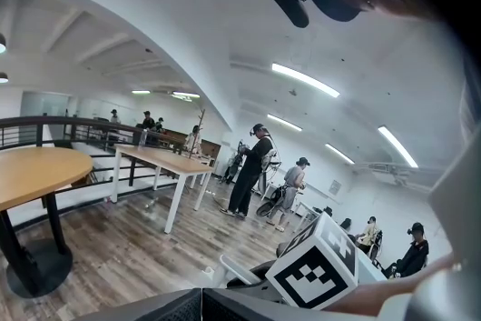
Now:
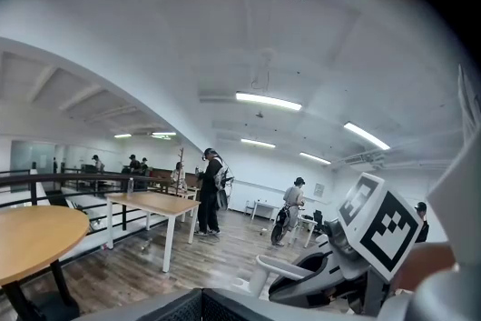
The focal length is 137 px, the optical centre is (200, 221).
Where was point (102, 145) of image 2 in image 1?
[117, 100]
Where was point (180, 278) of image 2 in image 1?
[180, 242]
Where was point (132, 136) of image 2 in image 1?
[151, 94]
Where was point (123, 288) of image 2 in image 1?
[121, 243]
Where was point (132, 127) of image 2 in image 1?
[152, 84]
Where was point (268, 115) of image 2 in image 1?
[301, 95]
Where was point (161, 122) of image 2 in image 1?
[186, 81]
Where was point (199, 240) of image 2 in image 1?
[205, 209]
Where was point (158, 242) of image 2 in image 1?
[163, 203]
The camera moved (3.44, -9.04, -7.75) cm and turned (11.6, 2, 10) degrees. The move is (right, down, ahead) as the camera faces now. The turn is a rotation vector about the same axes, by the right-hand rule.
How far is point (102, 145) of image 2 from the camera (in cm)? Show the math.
In image 1: (117, 100)
Lens distortion: too large to triangulate
Depth by eye ≈ 546.0 cm
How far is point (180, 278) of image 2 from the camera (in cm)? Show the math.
In image 1: (180, 242)
Lens distortion: small
Without the rotation = (180, 242) rotated by (-11.6, -2, -10) degrees = (181, 276)
Shift in y = 276 − 278 = -2 px, too small to triangulate
Depth by eye ≈ 148.4 cm
